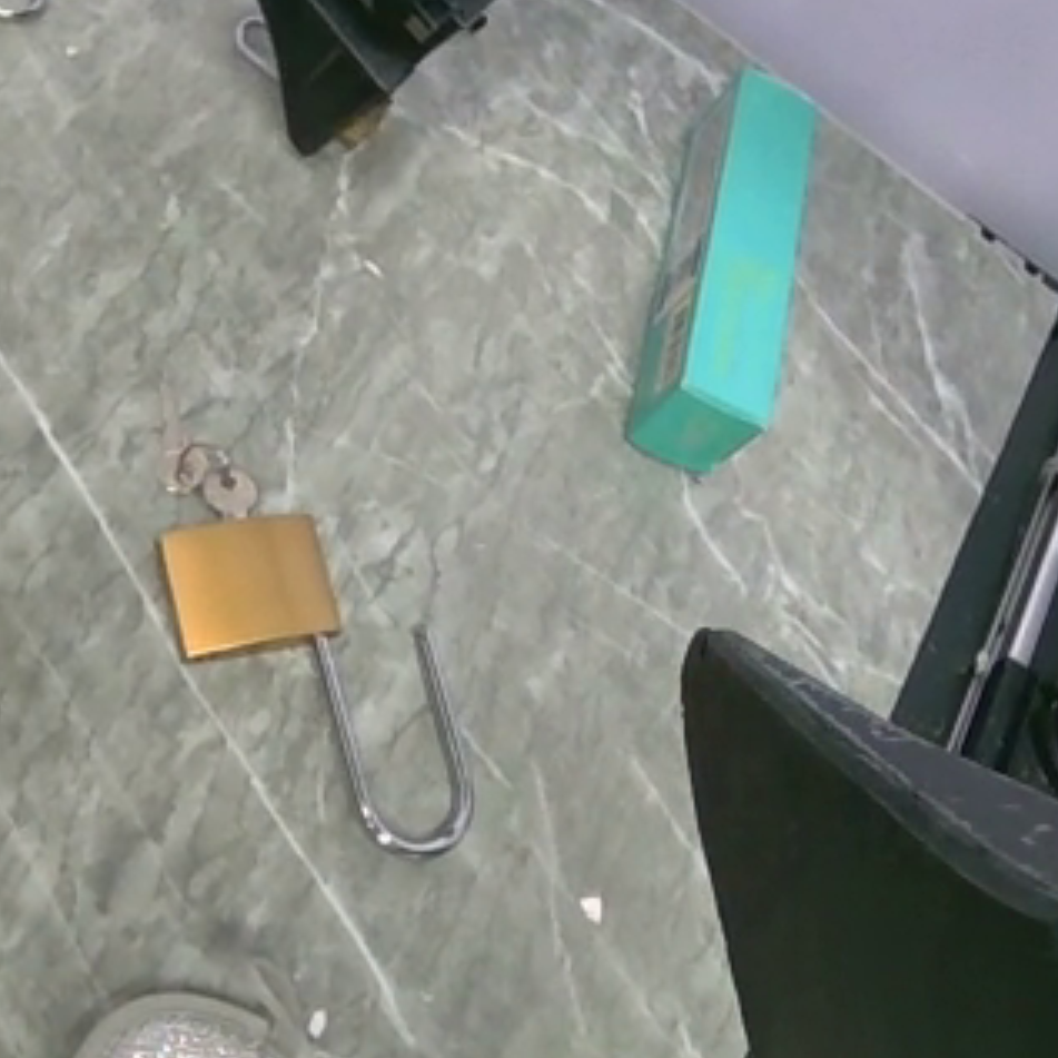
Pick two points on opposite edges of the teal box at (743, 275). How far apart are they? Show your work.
Physical size ~ 5.6 cm
Edge pixels: (664, 259), (792, 285)
Size in the image = sqrt((792 - 664)**2 + (285 - 259)**2) = 131 px
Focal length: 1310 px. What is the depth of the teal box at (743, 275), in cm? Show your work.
Depth = focal length * physical size / size in the image = 1310 * 5.6 / 131 = 56.0 cm
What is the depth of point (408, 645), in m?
0.475
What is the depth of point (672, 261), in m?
0.577
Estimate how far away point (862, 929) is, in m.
0.095
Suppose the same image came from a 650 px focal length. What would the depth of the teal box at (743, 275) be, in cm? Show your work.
Depth = focal length * physical size / size in the image = 650 * 5.6 / 131 = 27.8 cm
